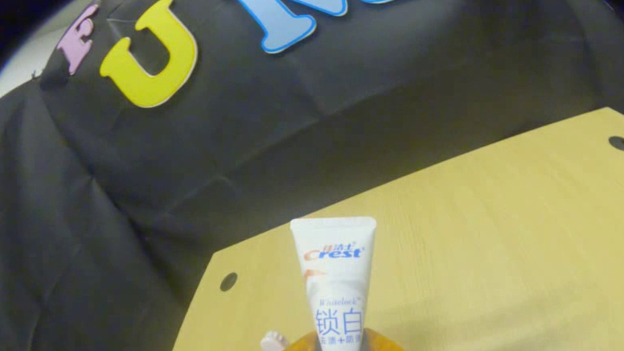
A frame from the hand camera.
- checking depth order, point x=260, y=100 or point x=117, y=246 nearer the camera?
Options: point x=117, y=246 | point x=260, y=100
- point x=260, y=100
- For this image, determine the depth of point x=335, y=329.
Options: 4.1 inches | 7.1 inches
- 4.1 inches
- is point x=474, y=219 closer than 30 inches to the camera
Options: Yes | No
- Yes
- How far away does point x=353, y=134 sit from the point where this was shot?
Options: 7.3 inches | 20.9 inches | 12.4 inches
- 20.9 inches
